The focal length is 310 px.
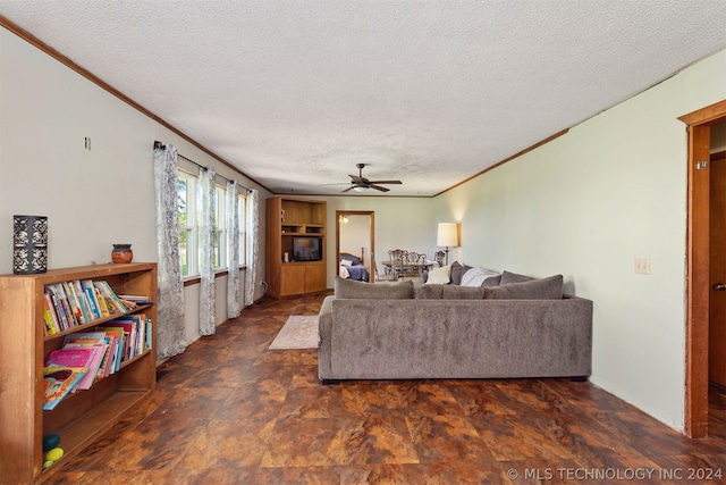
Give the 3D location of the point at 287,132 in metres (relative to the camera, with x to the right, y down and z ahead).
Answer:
(-0.80, -1.17, 3.35)

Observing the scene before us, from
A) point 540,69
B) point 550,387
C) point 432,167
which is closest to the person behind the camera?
point 540,69

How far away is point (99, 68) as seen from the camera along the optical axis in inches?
84.8

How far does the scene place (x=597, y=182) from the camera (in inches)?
111

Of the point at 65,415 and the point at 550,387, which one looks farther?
the point at 550,387

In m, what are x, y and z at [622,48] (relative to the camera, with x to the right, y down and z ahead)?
(1.51, -1.13, 1.83)

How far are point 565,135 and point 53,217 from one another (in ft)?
14.3

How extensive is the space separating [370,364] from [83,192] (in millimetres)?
2580

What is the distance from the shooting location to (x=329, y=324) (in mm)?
2818

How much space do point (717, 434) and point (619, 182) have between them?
6.07 feet

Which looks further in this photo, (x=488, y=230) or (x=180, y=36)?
(x=488, y=230)

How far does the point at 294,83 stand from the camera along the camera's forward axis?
2.28 metres

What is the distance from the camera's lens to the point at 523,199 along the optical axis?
401cm

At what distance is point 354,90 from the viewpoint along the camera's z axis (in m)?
2.38

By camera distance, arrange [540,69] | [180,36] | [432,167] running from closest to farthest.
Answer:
[180,36], [540,69], [432,167]

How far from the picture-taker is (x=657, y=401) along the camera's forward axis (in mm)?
2271

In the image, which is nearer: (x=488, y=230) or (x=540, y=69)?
(x=540, y=69)

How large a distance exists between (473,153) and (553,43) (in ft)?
7.94

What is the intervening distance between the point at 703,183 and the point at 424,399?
7.97ft

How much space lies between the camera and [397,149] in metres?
3.99

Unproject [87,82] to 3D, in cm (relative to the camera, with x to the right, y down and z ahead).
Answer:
(-197, -114, 225)

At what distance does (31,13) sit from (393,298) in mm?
2904

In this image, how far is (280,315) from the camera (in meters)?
5.25
